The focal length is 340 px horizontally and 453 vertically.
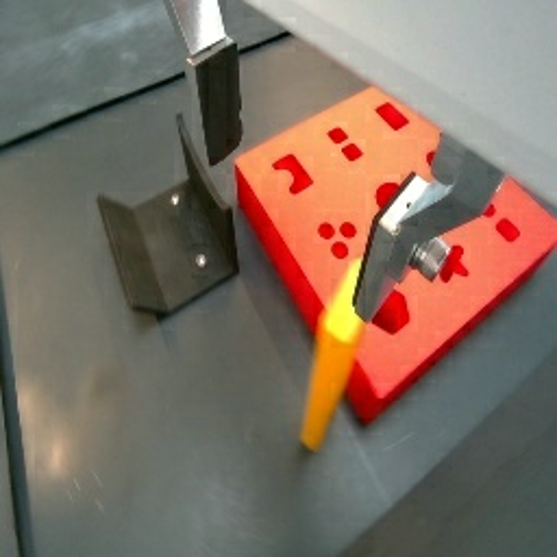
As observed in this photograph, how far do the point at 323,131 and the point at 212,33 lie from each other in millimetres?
238

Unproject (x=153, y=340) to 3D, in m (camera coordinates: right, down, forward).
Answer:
(-0.113, 0.044, 0.323)

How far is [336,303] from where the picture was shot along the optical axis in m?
0.163

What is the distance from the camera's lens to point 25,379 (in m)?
0.307

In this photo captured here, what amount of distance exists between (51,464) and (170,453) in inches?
3.86

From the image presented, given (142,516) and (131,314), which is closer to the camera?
(142,516)

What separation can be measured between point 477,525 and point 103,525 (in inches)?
10.36

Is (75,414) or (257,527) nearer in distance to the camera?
(257,527)

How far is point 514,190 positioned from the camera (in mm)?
334

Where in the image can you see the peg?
(329, 377)

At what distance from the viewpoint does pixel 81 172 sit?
424 mm

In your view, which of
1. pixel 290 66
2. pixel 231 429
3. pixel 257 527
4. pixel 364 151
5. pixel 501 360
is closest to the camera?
pixel 257 527

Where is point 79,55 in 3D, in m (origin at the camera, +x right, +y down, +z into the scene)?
(-0.263, -0.229, 0.459)

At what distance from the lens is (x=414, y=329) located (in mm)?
269

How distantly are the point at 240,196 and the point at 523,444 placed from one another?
30.2cm

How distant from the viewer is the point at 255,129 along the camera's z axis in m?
0.455

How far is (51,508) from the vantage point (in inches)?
10.28

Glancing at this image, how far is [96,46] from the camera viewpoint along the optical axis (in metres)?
0.465
